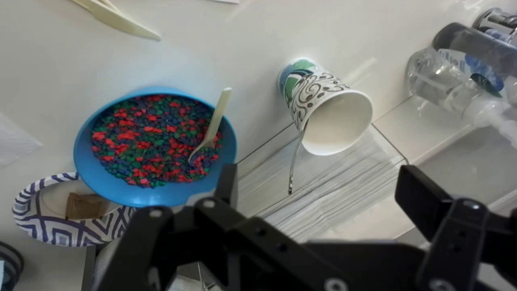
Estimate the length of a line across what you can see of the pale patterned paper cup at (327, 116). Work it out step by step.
True span ≈ 11.9 cm
Edge pixels: (278, 86), (359, 137)
Apparent span = sqrt((359 - 278)^2 + (137 - 86)^2) = 96 px
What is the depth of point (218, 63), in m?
0.355
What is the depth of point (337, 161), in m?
0.404
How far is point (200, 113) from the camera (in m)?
0.349
